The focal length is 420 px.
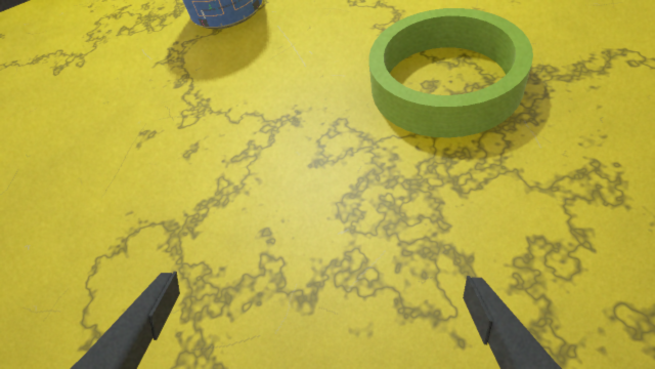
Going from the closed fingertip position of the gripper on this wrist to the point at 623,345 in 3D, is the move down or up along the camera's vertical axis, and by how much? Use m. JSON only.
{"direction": "down", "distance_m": 0.034}

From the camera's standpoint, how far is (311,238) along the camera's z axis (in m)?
0.216

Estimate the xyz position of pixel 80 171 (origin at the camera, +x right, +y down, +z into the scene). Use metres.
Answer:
(-0.162, -0.008, 0.275)

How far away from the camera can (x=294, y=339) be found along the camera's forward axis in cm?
18.6

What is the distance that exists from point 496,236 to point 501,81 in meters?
0.087

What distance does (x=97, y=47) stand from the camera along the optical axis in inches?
14.45

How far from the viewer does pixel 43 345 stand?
0.204m

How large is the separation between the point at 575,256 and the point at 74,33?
0.436m

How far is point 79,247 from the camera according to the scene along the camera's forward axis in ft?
0.777

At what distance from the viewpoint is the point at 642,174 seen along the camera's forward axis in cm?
20.8

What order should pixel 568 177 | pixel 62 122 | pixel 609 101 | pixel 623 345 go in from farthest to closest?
pixel 62 122 > pixel 609 101 > pixel 568 177 > pixel 623 345

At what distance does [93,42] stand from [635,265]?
423mm

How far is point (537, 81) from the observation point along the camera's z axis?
25.8cm

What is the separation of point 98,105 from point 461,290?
0.936 feet

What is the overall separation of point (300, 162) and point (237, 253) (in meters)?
0.065

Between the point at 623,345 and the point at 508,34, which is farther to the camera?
the point at 508,34

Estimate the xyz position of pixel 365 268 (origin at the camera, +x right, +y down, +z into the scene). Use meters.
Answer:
(0.018, 0.040, 0.202)

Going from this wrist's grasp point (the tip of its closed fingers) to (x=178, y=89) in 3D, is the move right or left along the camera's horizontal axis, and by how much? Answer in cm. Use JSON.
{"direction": "left", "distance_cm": 10.9}

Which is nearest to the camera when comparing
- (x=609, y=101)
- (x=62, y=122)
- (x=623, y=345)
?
(x=623, y=345)

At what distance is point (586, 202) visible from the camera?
20.4cm

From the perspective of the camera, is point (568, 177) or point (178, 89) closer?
point (568, 177)

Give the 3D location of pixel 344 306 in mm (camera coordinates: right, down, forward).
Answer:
(8, 56, 192)

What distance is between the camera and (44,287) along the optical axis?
22.4 cm

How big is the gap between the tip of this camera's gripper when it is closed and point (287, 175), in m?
0.127

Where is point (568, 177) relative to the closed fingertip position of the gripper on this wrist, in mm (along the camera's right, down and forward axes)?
(124, -33, 90)

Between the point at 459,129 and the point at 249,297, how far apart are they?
0.475 ft

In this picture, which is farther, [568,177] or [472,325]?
[568,177]
